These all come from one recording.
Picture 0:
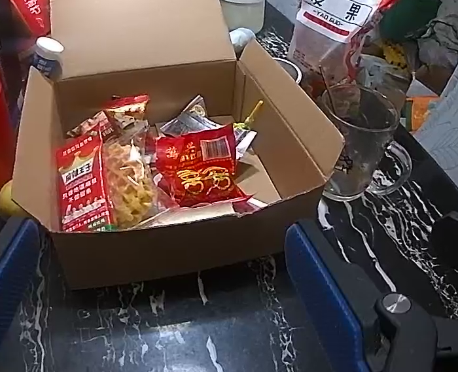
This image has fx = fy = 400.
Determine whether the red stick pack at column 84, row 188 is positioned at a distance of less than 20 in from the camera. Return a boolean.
True
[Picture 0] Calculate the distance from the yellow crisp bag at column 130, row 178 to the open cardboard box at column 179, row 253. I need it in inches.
approx 3.1 in
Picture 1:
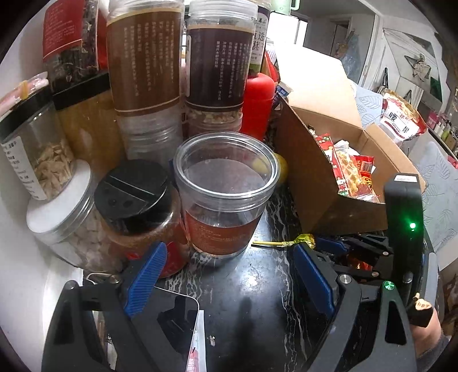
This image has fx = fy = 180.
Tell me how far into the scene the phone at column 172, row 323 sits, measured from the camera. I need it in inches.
Maybe 5.0 in.
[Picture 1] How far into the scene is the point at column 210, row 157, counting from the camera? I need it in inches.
I'd say 6.4 in.
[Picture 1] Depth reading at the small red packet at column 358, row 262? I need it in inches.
I'd estimate 6.3 in.
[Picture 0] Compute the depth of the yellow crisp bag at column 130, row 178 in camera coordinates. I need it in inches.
Looks like 13.7 in.
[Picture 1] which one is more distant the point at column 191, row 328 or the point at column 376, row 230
The point at column 376, row 230 lies farther out.
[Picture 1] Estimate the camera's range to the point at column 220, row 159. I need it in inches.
6.5 in or so.
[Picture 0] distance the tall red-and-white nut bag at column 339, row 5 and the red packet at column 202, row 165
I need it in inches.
It comes to 11.4 in.
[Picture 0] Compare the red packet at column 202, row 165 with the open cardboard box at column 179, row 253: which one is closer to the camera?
I'd say the open cardboard box.
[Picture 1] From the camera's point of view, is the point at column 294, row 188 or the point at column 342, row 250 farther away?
The point at column 294, row 188 lies farther out.
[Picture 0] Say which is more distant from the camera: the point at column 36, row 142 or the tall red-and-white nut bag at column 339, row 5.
Farther: the tall red-and-white nut bag at column 339, row 5
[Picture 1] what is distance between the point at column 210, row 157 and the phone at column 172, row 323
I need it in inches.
About 6.5 in apart.
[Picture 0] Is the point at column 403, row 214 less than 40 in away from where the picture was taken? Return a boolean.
True
